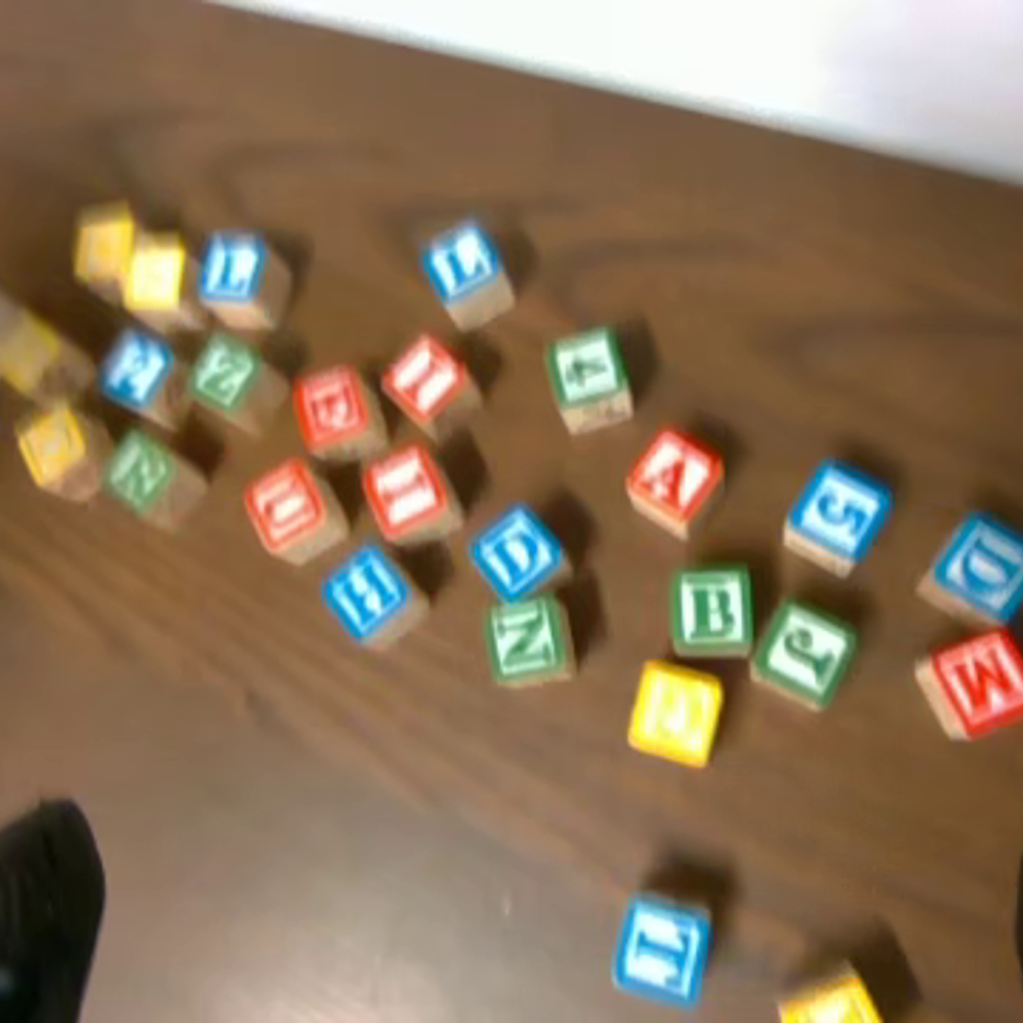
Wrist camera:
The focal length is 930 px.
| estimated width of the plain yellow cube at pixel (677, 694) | 0.030 m |
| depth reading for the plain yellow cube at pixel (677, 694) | 0.351 m |
